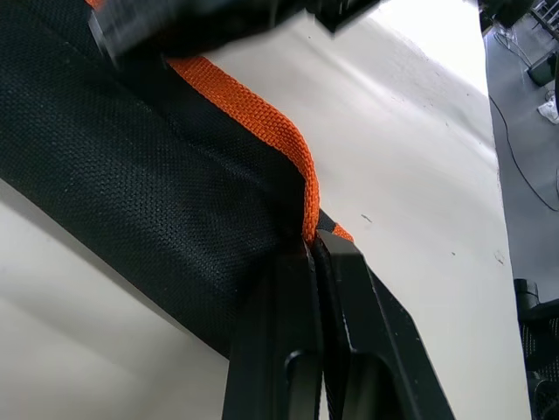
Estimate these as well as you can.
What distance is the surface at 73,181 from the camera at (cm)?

8.4 cm

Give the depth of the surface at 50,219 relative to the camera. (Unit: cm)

9.1 cm

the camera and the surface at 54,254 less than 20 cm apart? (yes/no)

Yes

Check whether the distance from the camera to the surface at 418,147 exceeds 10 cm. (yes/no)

Yes

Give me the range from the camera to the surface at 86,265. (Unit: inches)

3.6 in

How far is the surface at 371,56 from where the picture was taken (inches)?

9.1 in

